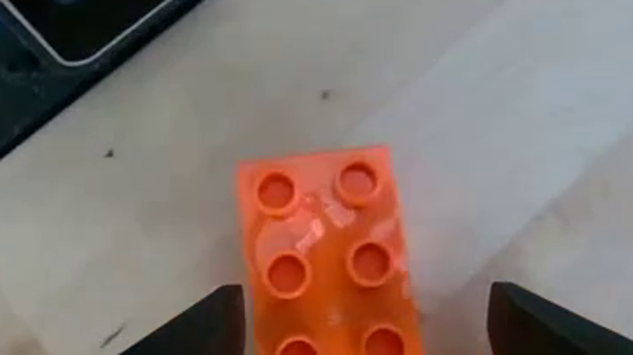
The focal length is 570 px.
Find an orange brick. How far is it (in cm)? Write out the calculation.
Position in the image: (331, 313)
Opposite edges: (254, 329), (417, 308)
Apparent size = √((417 - 254)² + (329 - 308)²) = 164 px
True size ≈ 3.1 cm
Distance = focal length × true size / apparent size = 570 × 3.1 / 164 = 10.8 cm
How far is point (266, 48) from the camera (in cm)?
14.0
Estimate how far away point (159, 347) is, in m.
0.078
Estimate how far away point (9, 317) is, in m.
0.127
